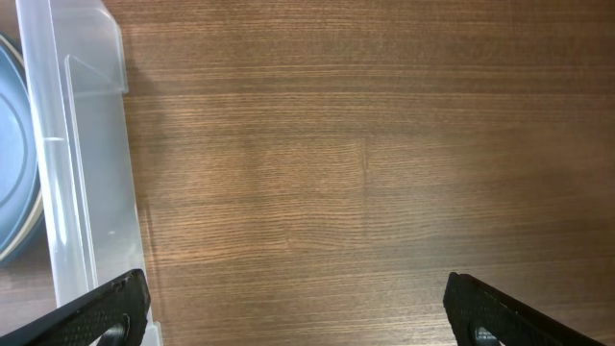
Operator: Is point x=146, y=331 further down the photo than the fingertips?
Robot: Yes.
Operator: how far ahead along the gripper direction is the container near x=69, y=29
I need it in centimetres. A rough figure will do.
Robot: I'd say 11 cm.
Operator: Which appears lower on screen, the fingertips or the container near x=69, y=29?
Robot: In the 2D image, the fingertips appear lower than the container near x=69, y=29.
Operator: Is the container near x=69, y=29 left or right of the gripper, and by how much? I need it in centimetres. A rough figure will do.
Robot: I'd say 13 cm left.
